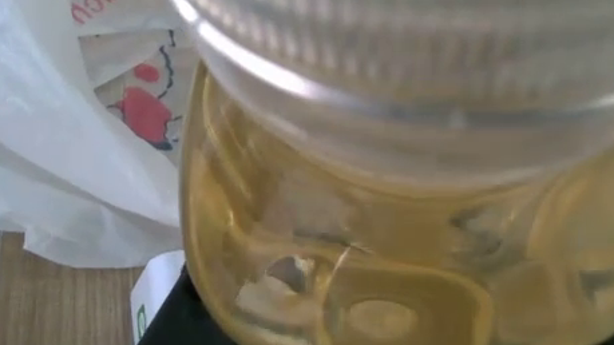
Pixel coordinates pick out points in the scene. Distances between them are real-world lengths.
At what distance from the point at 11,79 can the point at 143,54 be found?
116 millimetres

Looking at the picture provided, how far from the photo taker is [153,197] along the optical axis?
0.743 feet

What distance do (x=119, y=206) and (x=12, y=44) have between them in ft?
0.290

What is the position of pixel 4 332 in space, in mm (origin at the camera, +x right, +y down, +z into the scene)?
(-142, 76, 217)

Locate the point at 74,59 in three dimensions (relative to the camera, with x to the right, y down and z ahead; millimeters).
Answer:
(-117, -57, 236)

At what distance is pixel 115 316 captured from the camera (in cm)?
23.7

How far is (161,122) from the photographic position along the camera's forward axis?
0.317 m

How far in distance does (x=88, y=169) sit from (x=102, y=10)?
0.134 m

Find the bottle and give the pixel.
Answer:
(424, 244)

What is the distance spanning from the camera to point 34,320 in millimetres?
224

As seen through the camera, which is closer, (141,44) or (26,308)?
(26,308)

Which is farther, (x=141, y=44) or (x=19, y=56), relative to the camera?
(x=141, y=44)

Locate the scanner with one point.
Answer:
[177, 317]

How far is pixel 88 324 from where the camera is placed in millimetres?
231

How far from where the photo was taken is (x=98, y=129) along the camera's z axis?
8.77 inches

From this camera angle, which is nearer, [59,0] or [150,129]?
[59,0]

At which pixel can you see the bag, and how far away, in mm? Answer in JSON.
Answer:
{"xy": [50, 123], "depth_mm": 226}

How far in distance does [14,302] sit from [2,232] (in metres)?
0.039

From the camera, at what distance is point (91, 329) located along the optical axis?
23.0cm

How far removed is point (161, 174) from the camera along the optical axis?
0.233 meters
